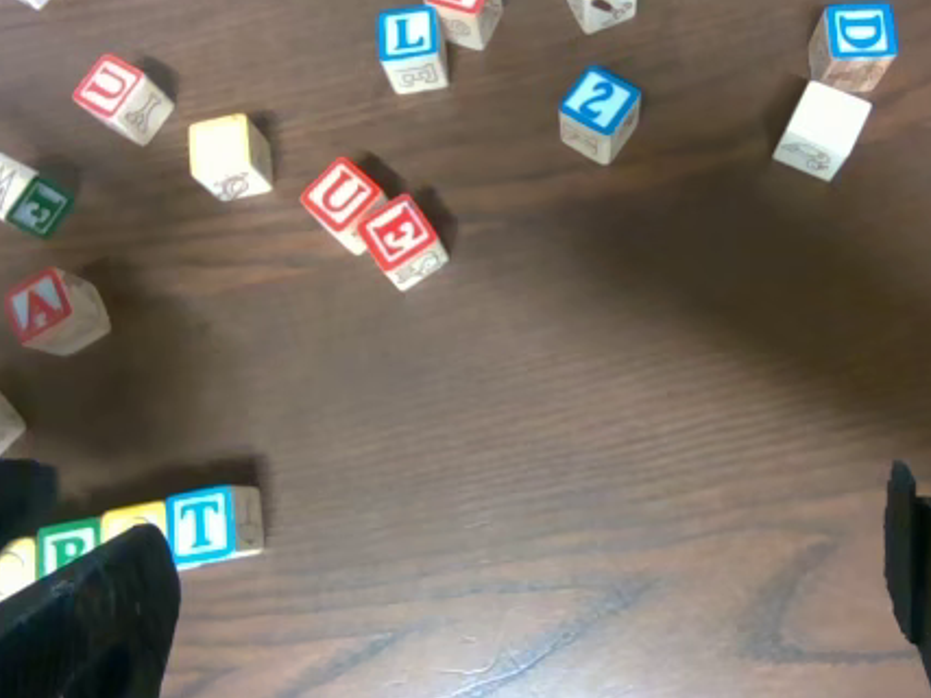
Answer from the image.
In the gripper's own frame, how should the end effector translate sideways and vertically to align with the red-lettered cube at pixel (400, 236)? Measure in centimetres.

Go 5.8 cm to the left and 2.9 cm down.

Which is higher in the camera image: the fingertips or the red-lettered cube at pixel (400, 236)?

In the camera image, the red-lettered cube at pixel (400, 236) appears higher than the fingertips.

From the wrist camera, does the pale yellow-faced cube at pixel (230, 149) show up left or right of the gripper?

Easy: left.

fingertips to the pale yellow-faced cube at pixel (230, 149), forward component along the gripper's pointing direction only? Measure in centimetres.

That'd be 28.2 cm.

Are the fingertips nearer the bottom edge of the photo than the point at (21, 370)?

Yes.

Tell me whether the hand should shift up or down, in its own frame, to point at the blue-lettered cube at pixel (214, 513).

It's down.

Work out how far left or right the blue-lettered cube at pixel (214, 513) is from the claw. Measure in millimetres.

Probably 133 mm to the left.

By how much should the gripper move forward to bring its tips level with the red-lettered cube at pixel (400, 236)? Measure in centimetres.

The red-lettered cube at pixel (400, 236): 24.5 cm.

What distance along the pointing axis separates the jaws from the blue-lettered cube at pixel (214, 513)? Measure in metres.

About 0.171 m.

